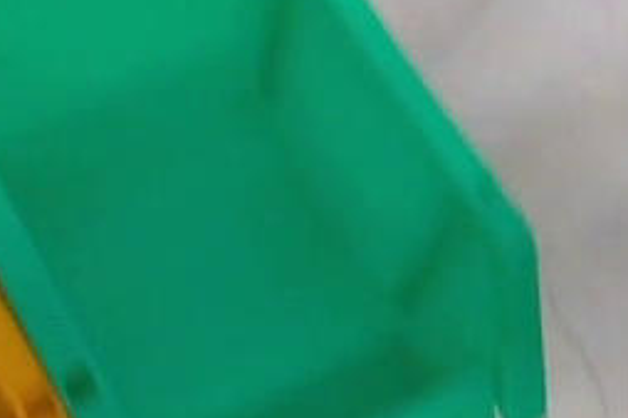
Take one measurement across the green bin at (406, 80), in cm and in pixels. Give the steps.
Real span ≈ 11.9 cm
Edges: (11, 300), (423, 85)
Span in pixels = √((423 − 11)² + (300 − 85)²) = 465 px
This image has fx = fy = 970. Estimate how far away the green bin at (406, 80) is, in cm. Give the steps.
Distance from the camera = focal length × real span ÷ span in pixels = 970 × 11.9 ÷ 465 = 24.8 cm
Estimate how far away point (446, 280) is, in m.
0.273
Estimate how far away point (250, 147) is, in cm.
32.8
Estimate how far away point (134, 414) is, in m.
0.291
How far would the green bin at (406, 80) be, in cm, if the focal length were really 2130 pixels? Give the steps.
Distance from the camera = focal length × real span ÷ span in pixels = 2130 × 11.9 ÷ 465 = 54.5 cm
